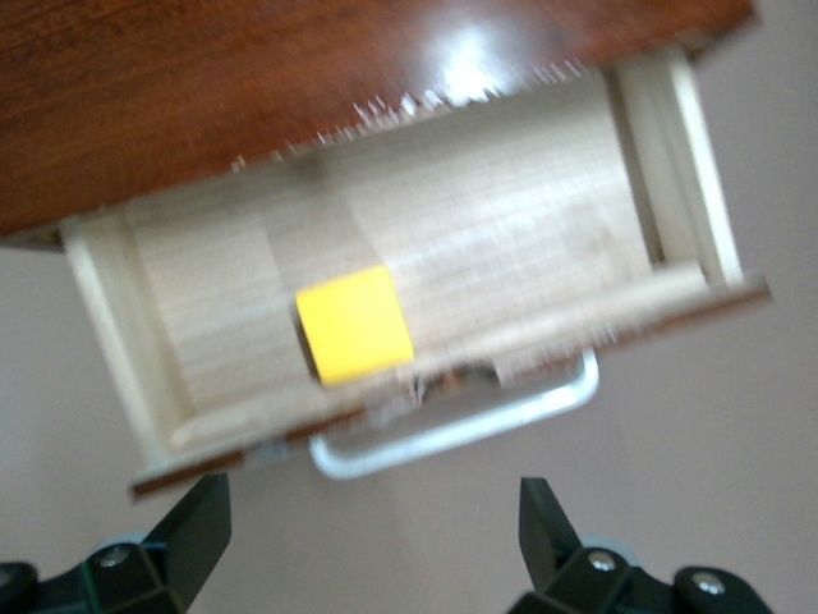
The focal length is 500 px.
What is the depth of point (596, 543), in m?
0.437
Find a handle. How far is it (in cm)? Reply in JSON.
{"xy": [339, 463], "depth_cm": 41.7}
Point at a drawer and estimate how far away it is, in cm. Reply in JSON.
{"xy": [546, 224], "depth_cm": 33.7}
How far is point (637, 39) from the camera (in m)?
0.268
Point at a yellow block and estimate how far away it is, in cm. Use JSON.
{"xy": [353, 322], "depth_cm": 29.8}
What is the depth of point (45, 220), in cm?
25.7
